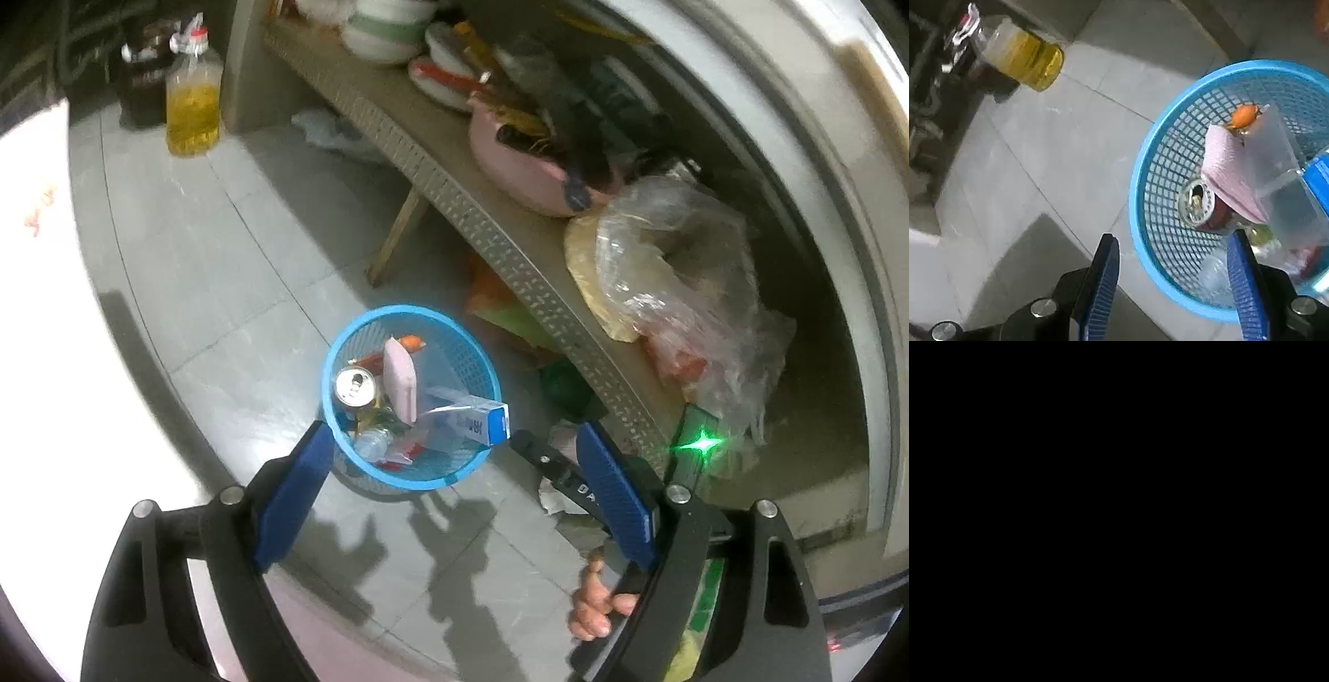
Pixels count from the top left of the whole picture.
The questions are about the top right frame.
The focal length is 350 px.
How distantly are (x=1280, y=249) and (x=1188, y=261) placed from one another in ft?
0.322

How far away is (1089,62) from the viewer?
0.940m

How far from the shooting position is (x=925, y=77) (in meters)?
1.293

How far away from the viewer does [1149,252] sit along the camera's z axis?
0.340 metres

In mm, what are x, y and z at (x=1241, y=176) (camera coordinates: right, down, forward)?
(111, 6, 299)

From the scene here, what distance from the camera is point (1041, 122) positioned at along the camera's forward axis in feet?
3.313

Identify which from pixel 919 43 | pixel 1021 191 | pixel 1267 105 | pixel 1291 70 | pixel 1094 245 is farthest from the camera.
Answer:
pixel 919 43

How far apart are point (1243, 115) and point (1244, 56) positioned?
0.256m

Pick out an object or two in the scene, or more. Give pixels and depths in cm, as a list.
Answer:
- drink can (1199, 201): 37.4 cm
- pink sponge (1225, 170): 30.3 cm
- orange peel (1244, 115): 34.4 cm

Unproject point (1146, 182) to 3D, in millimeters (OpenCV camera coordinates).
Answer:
(29, 13, 374)

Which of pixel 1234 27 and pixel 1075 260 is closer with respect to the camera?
pixel 1234 27

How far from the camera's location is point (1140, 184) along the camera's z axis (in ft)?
1.216

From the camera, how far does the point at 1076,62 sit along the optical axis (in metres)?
0.990

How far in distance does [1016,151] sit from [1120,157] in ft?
1.572

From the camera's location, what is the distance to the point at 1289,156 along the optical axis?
0.248m

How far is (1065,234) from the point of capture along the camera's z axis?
78.6 cm

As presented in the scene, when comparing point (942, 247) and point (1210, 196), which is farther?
point (942, 247)

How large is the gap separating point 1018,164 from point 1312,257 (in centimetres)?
89.9
